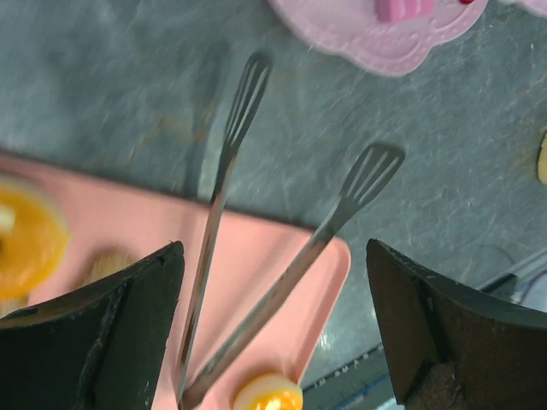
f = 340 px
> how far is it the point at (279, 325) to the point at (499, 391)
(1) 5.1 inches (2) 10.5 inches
2
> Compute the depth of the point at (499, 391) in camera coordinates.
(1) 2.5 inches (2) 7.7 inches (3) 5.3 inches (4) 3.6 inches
1
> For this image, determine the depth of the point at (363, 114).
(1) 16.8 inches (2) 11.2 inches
2
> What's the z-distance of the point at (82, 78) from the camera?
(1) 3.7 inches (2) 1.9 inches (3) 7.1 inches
3
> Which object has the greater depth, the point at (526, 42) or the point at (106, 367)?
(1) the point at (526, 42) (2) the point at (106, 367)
1
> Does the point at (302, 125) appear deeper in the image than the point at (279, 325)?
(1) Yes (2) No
2
